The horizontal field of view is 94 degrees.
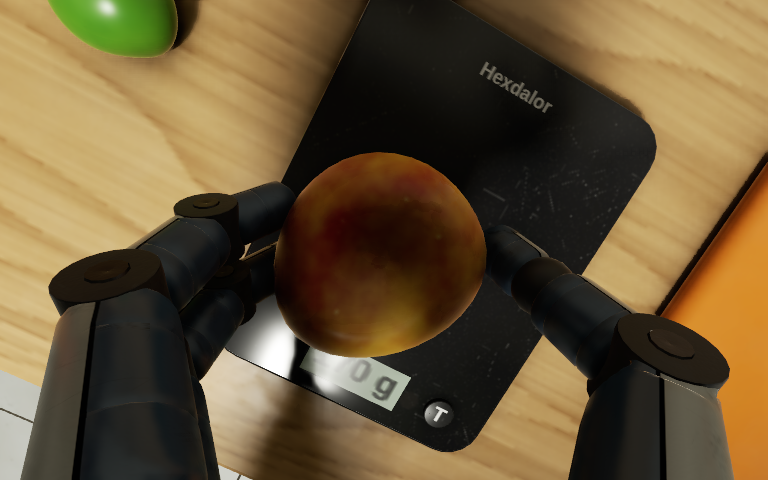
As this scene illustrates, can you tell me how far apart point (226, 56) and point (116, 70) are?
0.060 meters

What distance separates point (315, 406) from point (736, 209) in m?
0.278

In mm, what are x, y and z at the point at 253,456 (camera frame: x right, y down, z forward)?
(-86, 142, 234)

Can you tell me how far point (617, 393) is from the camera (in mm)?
66

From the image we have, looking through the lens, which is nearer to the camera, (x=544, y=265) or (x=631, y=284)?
(x=544, y=265)

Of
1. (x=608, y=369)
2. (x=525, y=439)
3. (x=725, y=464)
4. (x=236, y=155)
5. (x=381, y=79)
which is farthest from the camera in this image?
(x=525, y=439)

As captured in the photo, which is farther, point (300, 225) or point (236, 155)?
point (236, 155)

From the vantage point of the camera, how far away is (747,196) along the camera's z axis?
0.667 ft

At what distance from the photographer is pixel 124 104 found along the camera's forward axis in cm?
19.5

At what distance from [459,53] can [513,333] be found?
0.153 metres

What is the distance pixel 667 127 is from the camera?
20.3 centimetres

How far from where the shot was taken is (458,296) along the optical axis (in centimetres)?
10.3

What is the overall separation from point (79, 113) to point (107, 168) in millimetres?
32

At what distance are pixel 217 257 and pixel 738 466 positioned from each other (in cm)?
32.0

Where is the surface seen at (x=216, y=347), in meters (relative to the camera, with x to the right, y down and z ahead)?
(-0.044, 0.028, 0.094)

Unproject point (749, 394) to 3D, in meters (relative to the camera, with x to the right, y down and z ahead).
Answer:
(0.216, 0.091, 0.211)

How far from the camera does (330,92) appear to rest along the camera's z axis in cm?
17.9

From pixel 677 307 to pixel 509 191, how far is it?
0.412 ft

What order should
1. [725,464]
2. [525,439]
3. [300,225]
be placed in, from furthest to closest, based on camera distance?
1. [525,439]
2. [300,225]
3. [725,464]

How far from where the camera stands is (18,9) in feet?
0.612

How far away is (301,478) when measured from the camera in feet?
0.778

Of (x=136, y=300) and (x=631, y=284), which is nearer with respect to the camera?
(x=136, y=300)

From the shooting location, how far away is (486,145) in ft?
0.608
